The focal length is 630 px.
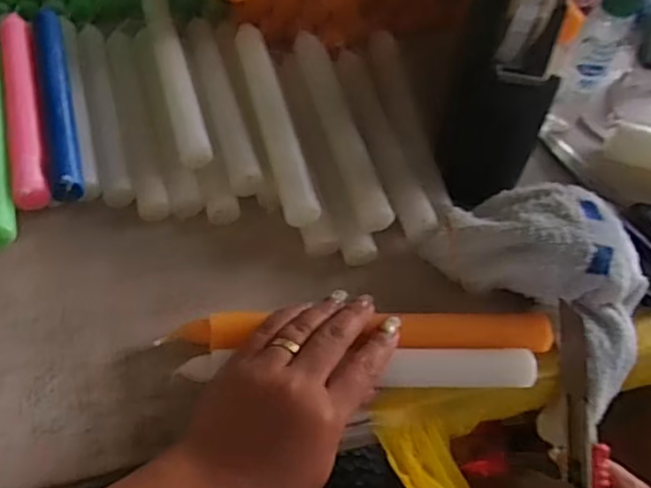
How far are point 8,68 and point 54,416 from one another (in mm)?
268

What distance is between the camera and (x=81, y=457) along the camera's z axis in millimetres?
325

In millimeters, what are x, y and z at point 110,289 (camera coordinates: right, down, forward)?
(-136, 29, 384)

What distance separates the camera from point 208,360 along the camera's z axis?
0.351 metres

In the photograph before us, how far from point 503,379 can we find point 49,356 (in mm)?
264

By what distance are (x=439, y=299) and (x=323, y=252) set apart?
8.1 cm

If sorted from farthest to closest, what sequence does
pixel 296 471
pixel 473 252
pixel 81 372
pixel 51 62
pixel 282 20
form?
pixel 282 20, pixel 51 62, pixel 473 252, pixel 81 372, pixel 296 471

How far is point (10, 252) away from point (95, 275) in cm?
5.8

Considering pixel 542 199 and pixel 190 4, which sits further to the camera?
pixel 190 4

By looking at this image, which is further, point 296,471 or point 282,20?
point 282,20

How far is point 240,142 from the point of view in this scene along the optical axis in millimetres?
440

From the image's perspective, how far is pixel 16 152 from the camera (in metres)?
0.399

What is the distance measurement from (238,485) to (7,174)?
0.808 ft

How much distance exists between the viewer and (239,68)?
1.600 feet

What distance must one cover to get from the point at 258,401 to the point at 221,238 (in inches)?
5.57

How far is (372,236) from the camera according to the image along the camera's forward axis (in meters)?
0.417

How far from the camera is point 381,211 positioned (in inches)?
16.39

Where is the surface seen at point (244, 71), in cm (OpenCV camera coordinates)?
(-6.3, -13.2, 48.4)

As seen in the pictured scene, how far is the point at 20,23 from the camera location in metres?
0.481

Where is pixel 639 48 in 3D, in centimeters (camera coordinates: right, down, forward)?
(21.8, -13.7, 48.1)

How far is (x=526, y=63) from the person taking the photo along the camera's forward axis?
0.462m

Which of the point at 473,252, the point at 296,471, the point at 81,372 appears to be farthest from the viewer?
the point at 473,252

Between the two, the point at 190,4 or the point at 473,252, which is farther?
the point at 190,4
